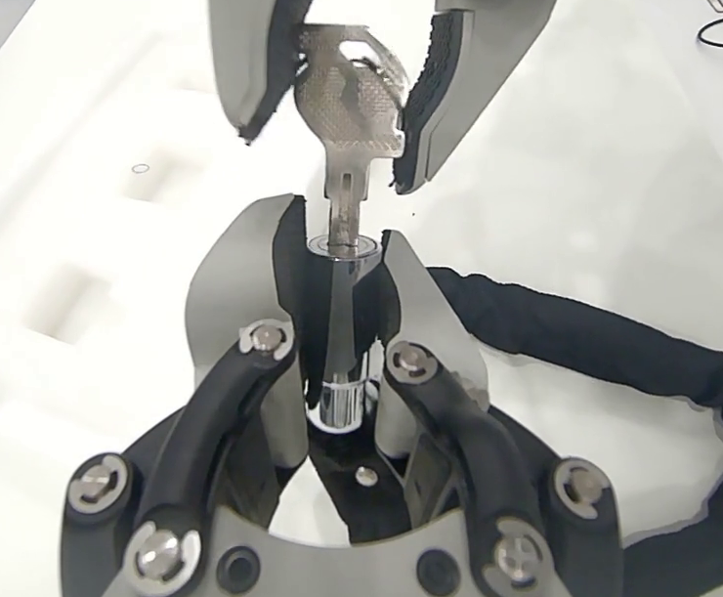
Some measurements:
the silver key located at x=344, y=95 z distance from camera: 4in
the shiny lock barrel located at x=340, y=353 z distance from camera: 5in
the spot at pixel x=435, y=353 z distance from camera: 4in
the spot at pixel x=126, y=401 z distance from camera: 8in
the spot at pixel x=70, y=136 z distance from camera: 12in
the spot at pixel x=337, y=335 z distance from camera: 4in
